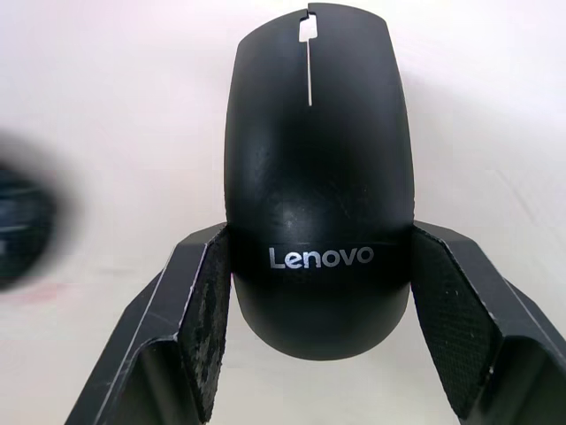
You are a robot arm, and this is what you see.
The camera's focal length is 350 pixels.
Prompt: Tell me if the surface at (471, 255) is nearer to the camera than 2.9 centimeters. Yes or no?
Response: No

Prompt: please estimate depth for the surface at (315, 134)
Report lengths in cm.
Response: ~8.6 centimeters

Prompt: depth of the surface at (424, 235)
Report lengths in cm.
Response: ~8.1 centimeters

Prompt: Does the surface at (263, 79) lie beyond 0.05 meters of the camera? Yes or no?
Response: Yes

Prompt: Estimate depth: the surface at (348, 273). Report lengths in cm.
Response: ~8.1 centimeters

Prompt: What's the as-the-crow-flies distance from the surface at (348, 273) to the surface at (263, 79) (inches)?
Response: ~2.2 inches

